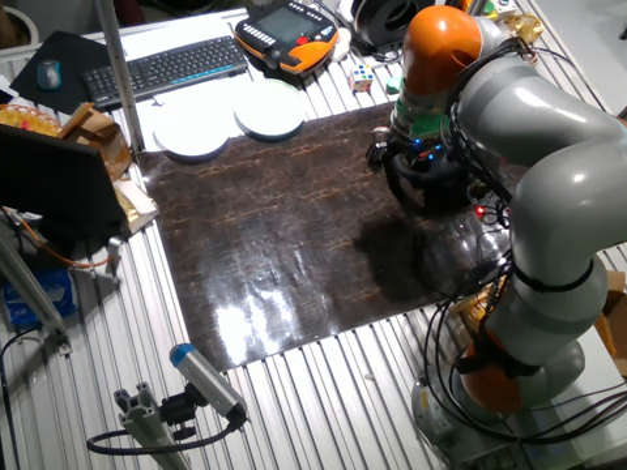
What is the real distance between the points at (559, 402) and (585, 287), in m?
0.282
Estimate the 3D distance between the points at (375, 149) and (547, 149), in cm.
46.3
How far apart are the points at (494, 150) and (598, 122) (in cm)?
14.0
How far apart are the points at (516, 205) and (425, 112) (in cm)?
40.5
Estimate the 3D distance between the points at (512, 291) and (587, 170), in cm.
24.7
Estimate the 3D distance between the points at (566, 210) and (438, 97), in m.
0.419
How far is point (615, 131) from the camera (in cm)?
76.0
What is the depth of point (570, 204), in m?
0.695
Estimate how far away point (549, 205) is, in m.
0.707
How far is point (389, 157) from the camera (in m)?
1.262
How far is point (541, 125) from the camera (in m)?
0.811
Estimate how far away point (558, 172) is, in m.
0.715
